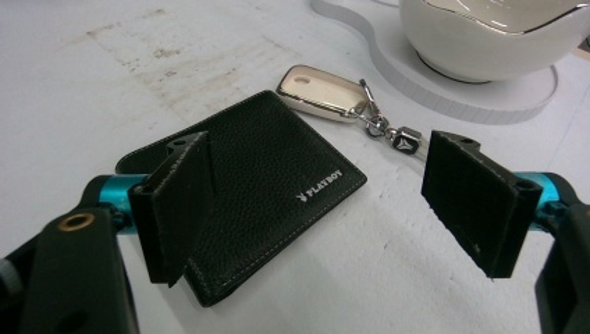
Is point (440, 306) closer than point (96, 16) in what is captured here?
Yes

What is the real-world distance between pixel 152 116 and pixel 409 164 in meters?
0.181

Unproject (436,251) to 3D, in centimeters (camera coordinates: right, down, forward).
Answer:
(7.8, 4.6, 16.5)

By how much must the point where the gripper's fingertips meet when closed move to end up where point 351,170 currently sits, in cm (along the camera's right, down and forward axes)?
(2.4, -0.4, 6.5)

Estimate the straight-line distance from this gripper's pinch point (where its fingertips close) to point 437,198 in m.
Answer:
0.041

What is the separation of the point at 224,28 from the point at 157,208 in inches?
10.35

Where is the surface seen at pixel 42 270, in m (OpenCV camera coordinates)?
(-0.045, 0.019, 0.054)

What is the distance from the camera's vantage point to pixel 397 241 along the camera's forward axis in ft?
0.548

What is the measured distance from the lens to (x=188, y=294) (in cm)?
14.3

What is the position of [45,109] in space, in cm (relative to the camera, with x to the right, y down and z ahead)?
(-17.3, -4.0, 20.8)

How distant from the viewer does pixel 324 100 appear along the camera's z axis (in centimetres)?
22.1

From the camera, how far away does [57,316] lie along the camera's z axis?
0.149 ft

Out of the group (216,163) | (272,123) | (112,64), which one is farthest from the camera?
(112,64)

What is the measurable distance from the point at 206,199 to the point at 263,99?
122mm

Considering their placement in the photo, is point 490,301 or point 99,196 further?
point 490,301

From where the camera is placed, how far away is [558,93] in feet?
0.901

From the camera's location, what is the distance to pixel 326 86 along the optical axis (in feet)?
0.767

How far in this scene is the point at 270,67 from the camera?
0.256 m

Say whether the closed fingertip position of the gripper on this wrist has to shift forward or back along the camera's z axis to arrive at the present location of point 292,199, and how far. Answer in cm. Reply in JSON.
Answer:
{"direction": "forward", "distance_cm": 5.0}

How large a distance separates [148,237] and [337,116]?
0.166 meters

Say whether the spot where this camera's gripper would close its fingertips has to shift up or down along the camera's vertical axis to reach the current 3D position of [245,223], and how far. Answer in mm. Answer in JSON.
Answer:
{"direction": "down", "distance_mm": 22}

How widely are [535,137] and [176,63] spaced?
0.293m

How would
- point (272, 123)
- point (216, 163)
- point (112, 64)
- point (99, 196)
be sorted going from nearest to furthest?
1. point (99, 196)
2. point (216, 163)
3. point (272, 123)
4. point (112, 64)

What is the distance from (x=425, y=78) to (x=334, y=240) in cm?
16.5

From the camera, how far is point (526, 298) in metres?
0.153

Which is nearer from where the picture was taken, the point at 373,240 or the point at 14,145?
the point at 373,240

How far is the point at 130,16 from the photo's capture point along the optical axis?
0.959ft
